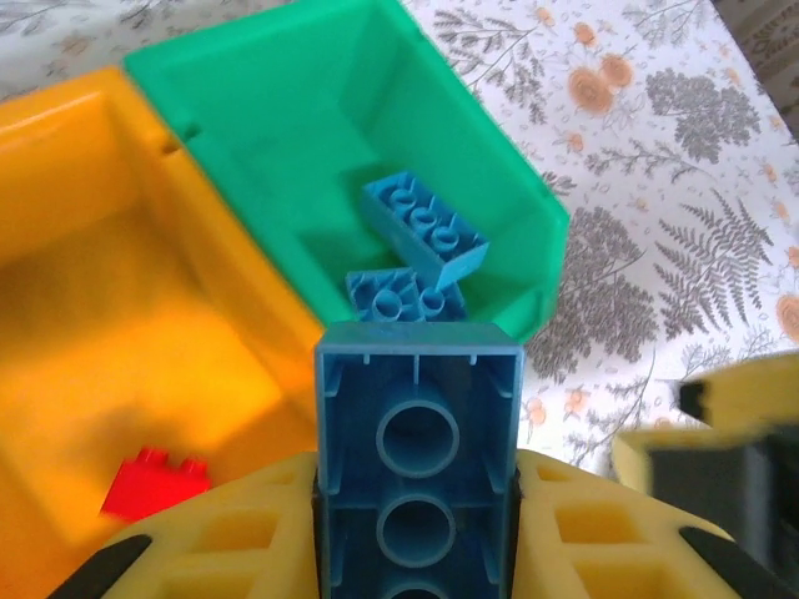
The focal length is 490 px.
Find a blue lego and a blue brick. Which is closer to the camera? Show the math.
Blue lego: at (428, 236), depth ~ 24.3 cm
Blue brick: at (417, 398), depth ~ 7.8 cm
Compare the depths: 7.8 < 24.3
Closer to the camera: blue brick
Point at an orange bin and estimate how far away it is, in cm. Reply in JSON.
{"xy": [154, 331], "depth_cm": 21.6}
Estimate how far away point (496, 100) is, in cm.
32.9
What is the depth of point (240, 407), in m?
0.219
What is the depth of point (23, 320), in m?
0.200
